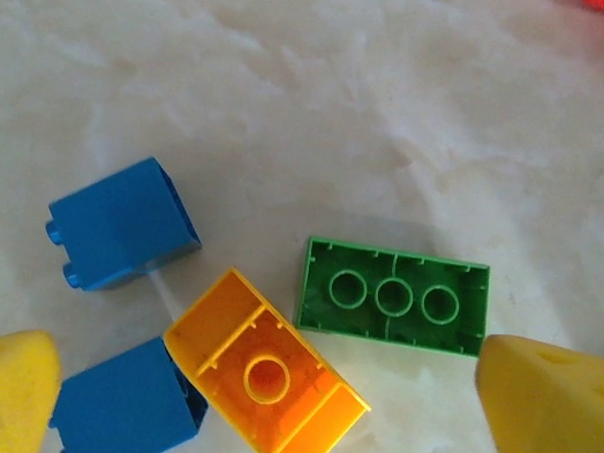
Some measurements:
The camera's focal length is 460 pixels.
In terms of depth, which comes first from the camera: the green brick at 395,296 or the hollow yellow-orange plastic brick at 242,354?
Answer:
The hollow yellow-orange plastic brick.
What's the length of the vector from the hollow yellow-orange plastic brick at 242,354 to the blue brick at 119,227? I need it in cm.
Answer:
Around 5.7 cm.
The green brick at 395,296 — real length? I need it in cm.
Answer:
Around 6.2 cm.
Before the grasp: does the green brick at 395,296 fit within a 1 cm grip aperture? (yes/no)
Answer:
No.
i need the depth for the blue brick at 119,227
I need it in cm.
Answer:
Around 14.8 cm.
